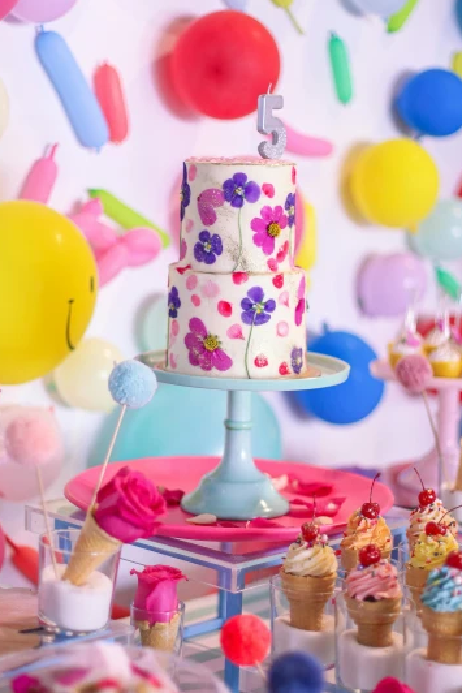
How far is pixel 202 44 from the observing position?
8.26ft

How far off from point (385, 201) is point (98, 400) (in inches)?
38.2

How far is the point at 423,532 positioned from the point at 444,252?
5.39 feet

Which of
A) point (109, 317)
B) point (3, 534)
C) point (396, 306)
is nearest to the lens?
point (3, 534)

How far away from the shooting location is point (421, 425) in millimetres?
3470

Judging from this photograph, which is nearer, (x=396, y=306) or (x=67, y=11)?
(x=67, y=11)

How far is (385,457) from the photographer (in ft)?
11.1

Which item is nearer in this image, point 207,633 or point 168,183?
point 207,633

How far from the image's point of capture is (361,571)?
1.54 metres

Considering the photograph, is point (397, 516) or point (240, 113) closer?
point (397, 516)

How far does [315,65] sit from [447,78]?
34cm

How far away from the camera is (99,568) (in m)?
1.56

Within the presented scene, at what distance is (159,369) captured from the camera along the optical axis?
198 cm

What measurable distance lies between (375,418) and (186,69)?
1187mm

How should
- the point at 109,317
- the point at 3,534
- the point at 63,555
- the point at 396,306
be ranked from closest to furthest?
the point at 63,555 < the point at 3,534 < the point at 109,317 < the point at 396,306

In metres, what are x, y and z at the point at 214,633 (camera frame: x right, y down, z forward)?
(-0.03, 0.50, 2.16)

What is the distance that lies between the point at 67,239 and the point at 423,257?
1.41 metres

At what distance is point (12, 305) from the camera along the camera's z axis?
215cm

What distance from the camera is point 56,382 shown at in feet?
8.21

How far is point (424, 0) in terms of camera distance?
10.8ft

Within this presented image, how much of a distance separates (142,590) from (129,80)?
134cm

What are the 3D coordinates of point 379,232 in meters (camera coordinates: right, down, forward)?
(0.39, -0.30, 3.24)

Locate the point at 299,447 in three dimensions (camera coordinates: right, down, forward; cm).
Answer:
(17, 25, 313)
